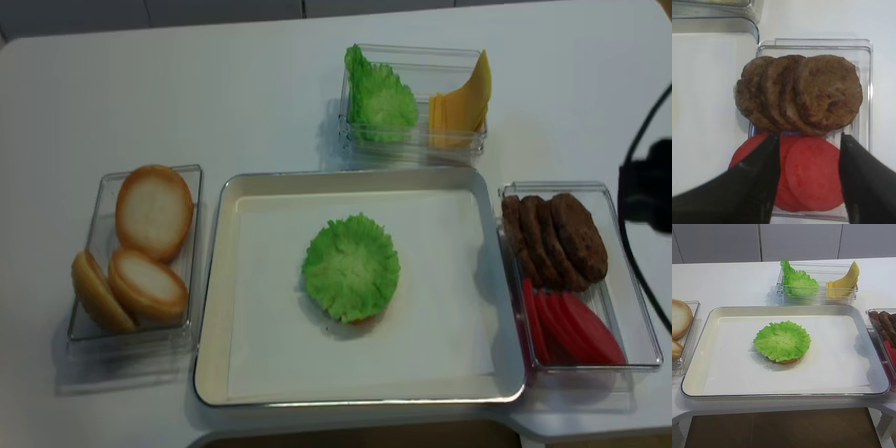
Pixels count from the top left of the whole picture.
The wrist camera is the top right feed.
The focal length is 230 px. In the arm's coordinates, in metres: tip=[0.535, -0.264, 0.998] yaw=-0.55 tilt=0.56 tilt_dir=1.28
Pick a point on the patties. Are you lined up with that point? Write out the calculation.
Patties: at (800, 91)
Spot straight below the gripper: (828, 153)
Offset right in the image ≈ -0.025 m
Offset up in the image ≈ 0.064 m
Image right, in the arm's axes = (cos(yaw), sin(yaw)) = (cos(-0.55), sin(-0.55)) = (0.853, -0.523)
Image up, in the arm's axes = (-sin(yaw), cos(yaw)) = (0.523, 0.853)
Move = offset right × image right + offset up × image up = -0.025 × (0.853, -0.523) + 0.064 × (0.523, 0.853) = (0.012, 0.068) m
Target = tip + move = (0.535, -0.264) + (0.012, 0.068) = (0.547, -0.196) m
Length of the move = √(0.012² + 0.068²) = 0.069 m
Lined up (within 0.02 m)? 0.069 ≥ 0.02, so no
